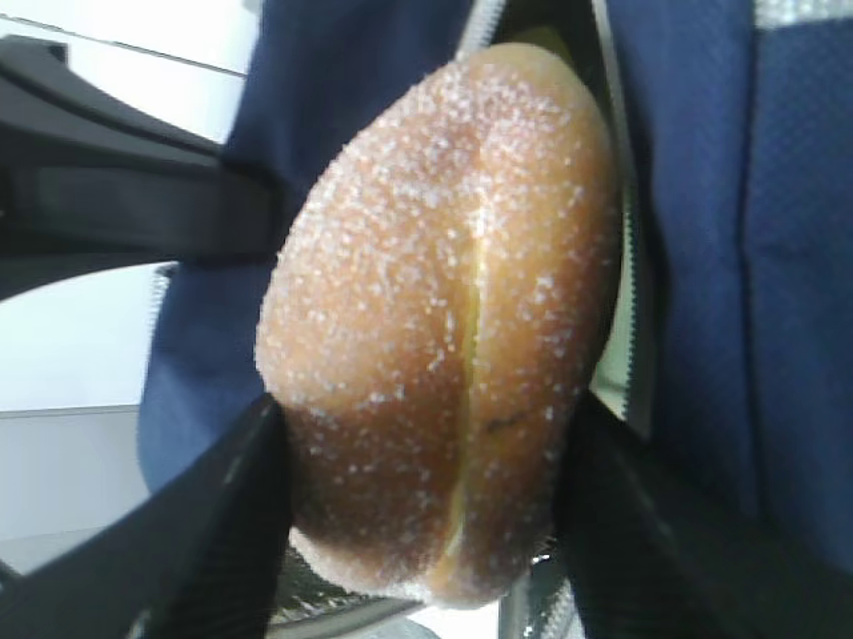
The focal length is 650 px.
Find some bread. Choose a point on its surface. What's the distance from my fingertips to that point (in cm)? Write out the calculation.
Where the fingertips would meet: at (423, 431), depth ≈ 12.1 cm
Bread: at (436, 312), depth ≈ 10.0 cm
Ahead = object depth - fingertip depth = 10.0 - 12.1 = -2.1 cm
Right of the fingertips ≈ 0.2 cm
Down from the fingertips ≈ -2.3 cm
Distance = sqrt(ahead^2 + right^2 + down^2) = sqrt((-2.1)^2 + 0.2^2 + (-2.3)^2) = 3.1 cm
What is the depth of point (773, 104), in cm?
8.1
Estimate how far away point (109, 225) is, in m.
0.189
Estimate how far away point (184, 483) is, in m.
0.085
